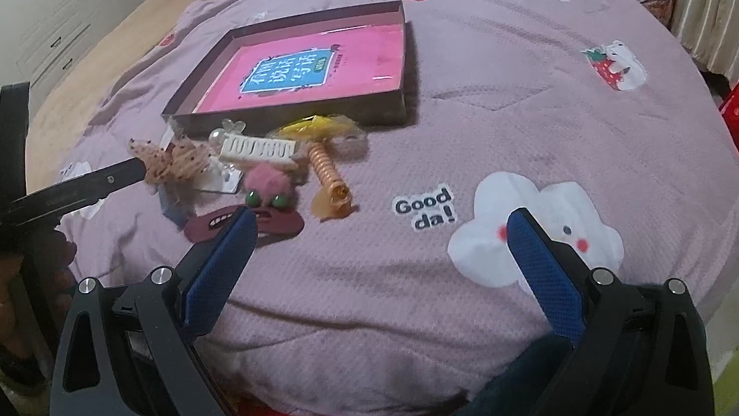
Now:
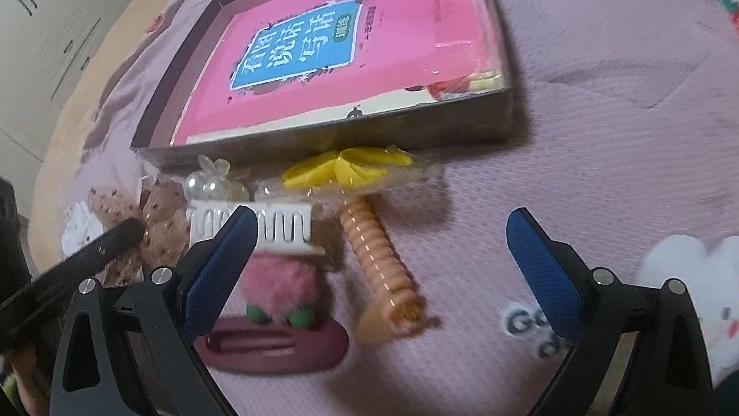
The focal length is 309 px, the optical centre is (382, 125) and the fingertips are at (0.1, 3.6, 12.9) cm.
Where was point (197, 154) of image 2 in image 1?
[221, 119]
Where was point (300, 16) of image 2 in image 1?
[292, 55]
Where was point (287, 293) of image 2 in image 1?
[275, 182]
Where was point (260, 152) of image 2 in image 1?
[263, 124]
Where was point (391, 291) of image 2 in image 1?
[332, 181]
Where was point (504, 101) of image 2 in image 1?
[399, 96]
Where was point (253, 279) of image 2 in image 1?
[256, 175]
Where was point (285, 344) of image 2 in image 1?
[265, 220]
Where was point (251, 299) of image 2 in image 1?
[253, 185]
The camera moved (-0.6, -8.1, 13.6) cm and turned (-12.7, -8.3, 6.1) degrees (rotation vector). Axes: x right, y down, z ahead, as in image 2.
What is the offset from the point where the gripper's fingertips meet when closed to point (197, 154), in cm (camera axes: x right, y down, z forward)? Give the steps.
In image 1: (221, 119)
Lens distortion: significant, but it mostly cancels in the depth
Corrected for the turn = (221, 119) rotated by (12.7, 8.3, -6.1) degrees = (268, 66)
Shift in y = 66 − 154 = -88 px
Pixels from centre = 66 − 125 = -59 px
Depth = (focal length × move down − pixels from centre × move ahead) ÷ shift = (309 × (-8.1) − (-59) × 13.6) ÷ (-88) = (-2502.9 − (-802.4)) ÷ (-88) = -1700.5 ÷ (-88) = 19.3 cm
Right of the camera ≈ -13.3 cm
Down from the camera ≈ 2.1 cm
Offset = (right, down, depth) − fingertips = (-13.3, 2.1, 19.3) − (0.1, 3.6, 12.9) = (-13.4, -1.5, 6.4) cm
Between the fingers? no
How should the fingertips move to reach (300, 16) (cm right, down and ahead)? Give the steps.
In image 1: (292, 55)
Lens distortion: too large to triangulate
Depth by eye ≈ 28.3 cm
Right of the camera ≈ -8.1 cm
Down from the camera ≈ -10.8 cm
Offset = (right, down, depth) − fingertips = (-8.1, -10.8, 28.3) − (0.1, 3.6, 12.9) = (-8.2, -14.4, 15.4) cm
Between the fingers? no
